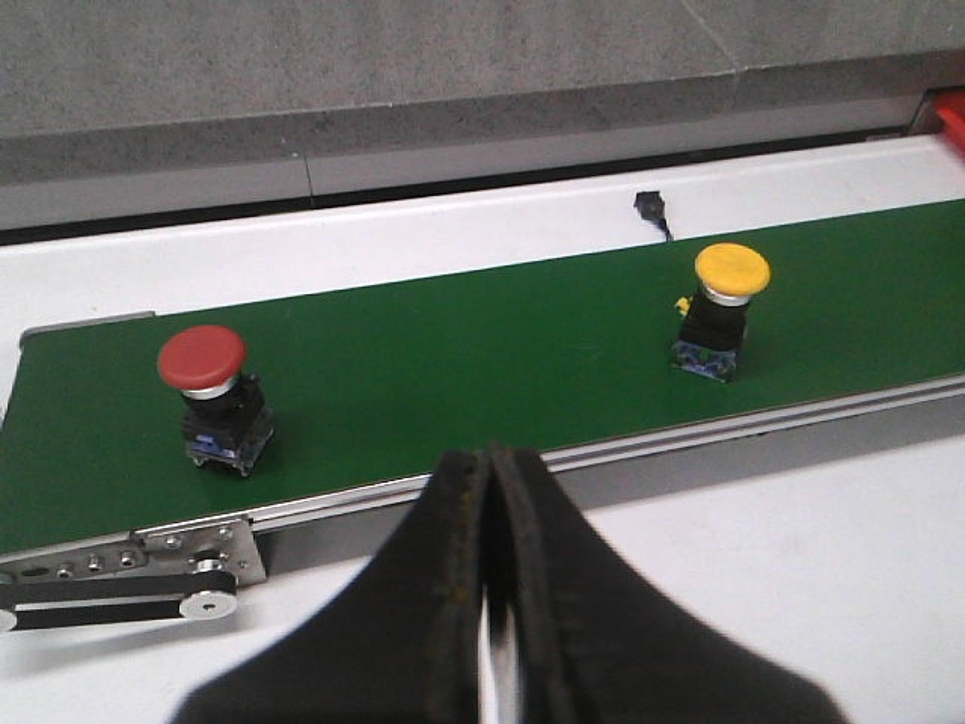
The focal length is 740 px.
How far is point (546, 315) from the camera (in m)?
0.464
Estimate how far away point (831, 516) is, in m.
0.448
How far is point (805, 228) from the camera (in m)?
0.522
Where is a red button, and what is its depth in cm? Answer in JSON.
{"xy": [199, 358], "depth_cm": 34.0}
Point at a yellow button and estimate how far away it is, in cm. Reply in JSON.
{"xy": [732, 270], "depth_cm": 39.2}
